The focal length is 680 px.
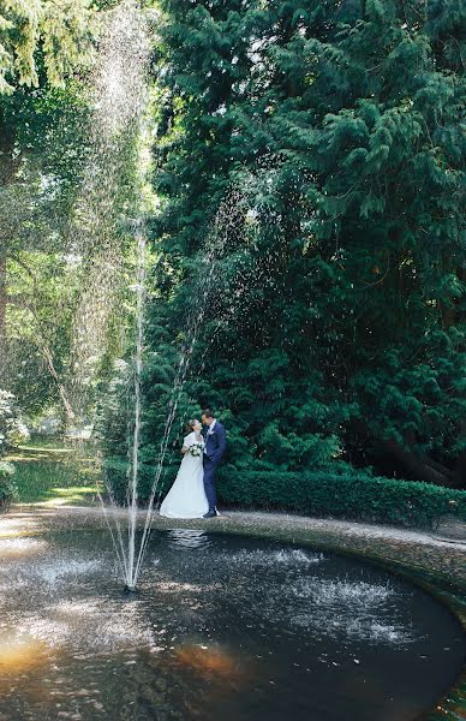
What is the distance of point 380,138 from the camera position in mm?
10258

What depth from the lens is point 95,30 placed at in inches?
613

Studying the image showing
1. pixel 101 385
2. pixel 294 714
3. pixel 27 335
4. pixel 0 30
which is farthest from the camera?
pixel 27 335

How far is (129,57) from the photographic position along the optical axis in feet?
59.4

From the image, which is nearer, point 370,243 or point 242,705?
point 242,705

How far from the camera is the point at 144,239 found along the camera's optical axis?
1633cm

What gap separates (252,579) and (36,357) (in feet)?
48.7

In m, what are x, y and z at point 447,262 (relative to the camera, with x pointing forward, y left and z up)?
(13.39, -4.21, 1.92)

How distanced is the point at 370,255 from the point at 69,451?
54.5ft

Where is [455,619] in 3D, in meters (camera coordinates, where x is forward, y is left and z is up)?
(6.00, -1.96, -2.28)

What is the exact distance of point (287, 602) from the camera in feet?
20.7

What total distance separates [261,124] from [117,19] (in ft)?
23.2

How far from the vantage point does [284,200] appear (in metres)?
13.2

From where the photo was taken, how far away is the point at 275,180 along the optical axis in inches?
477

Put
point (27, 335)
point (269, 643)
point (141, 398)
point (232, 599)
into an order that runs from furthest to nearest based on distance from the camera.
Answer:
point (27, 335) > point (141, 398) > point (232, 599) > point (269, 643)

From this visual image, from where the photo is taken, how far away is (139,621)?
556 cm

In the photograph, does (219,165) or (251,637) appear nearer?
(251,637)

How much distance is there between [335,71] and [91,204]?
34.1ft

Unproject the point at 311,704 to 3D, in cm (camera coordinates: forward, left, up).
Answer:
(411, -47, -208)

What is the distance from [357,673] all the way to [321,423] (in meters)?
9.24

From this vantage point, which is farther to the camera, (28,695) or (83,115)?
(83,115)

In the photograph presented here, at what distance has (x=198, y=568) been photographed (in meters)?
7.60

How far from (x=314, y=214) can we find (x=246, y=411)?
427 centimetres
